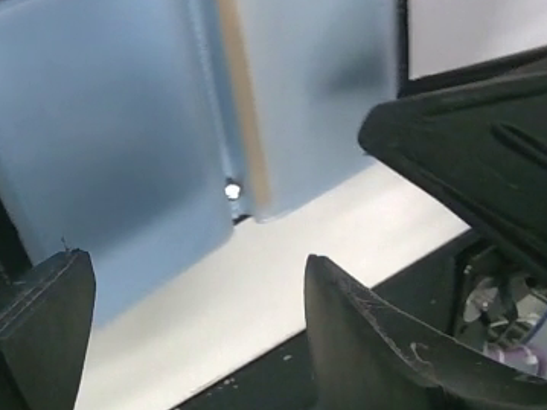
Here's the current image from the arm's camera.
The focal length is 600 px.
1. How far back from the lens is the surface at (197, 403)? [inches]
roughly 9.5in
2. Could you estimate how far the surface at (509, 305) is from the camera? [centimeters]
roughly 39.2cm
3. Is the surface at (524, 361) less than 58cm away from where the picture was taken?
yep
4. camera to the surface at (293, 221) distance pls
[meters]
roughly 0.230m
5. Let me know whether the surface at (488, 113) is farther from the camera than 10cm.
yep
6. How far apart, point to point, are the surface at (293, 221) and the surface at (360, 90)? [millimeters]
roughly 58mm
